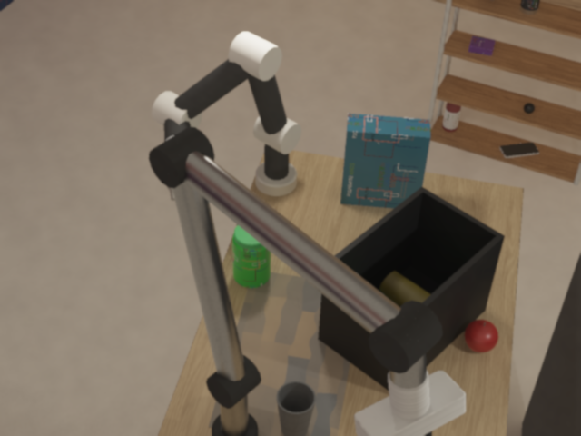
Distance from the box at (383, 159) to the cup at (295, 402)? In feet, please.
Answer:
2.0
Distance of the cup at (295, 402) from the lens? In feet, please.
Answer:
5.9
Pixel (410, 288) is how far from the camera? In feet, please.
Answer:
6.2
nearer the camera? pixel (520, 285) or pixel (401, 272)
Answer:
pixel (401, 272)
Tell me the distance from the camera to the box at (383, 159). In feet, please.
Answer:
7.0
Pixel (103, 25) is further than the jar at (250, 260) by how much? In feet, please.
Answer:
7.9
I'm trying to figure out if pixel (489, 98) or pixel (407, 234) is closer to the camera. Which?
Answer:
pixel (407, 234)
